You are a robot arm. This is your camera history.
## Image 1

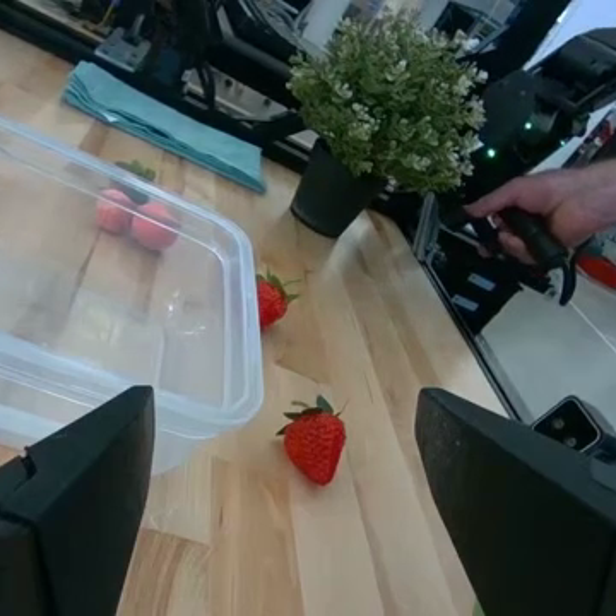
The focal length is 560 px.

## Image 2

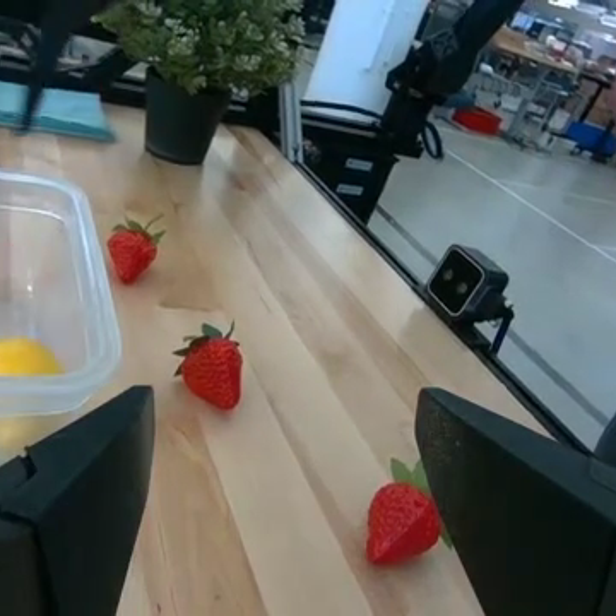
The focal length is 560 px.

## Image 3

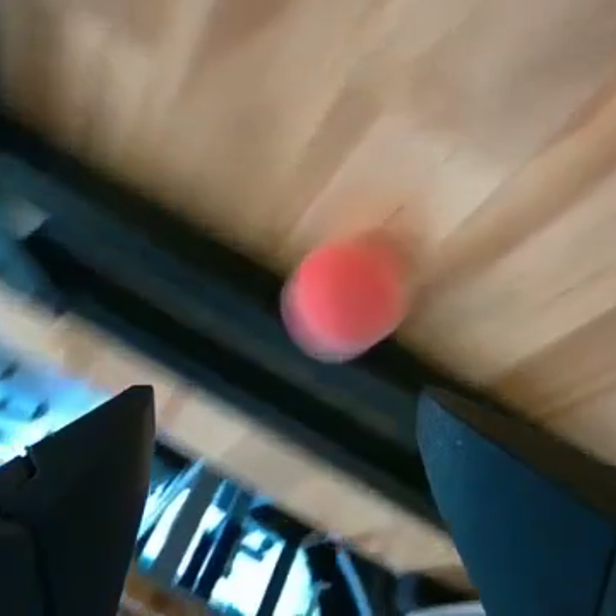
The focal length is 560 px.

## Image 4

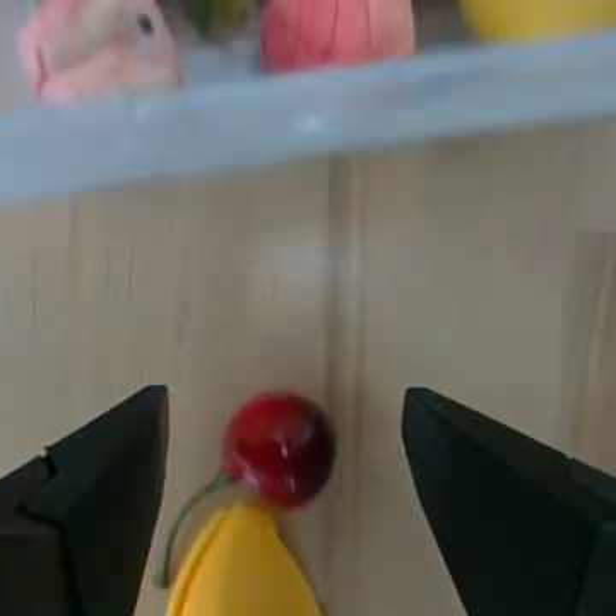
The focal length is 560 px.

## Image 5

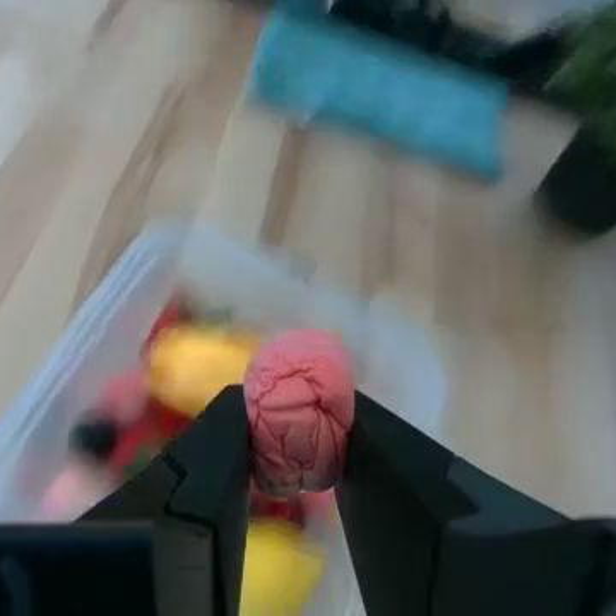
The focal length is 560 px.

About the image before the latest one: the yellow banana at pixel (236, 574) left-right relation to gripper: left
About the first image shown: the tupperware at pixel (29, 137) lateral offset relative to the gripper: 5.0 inches left
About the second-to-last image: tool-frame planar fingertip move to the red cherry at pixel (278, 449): 0.1 inches left and 0.5 inches down
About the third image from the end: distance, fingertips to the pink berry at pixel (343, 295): 1.9 inches
